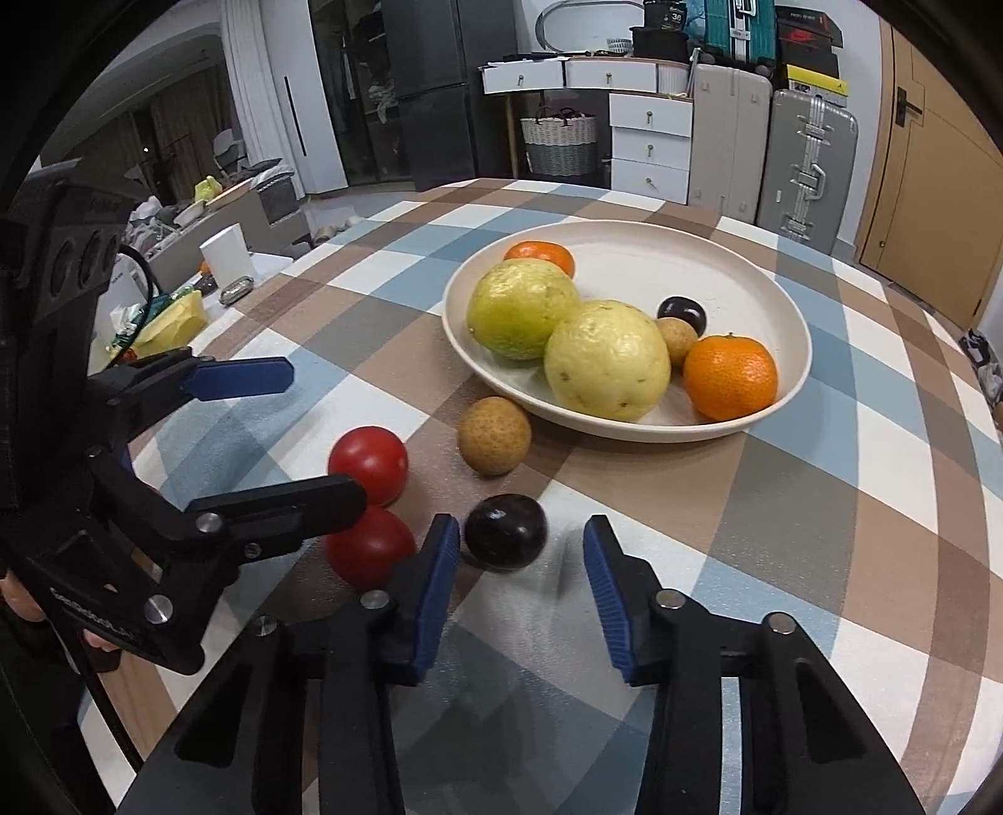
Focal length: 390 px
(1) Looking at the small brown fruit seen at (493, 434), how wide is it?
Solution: 28 millimetres
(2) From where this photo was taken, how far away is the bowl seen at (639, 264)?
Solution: 236 millimetres
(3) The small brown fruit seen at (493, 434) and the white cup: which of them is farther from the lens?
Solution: The white cup
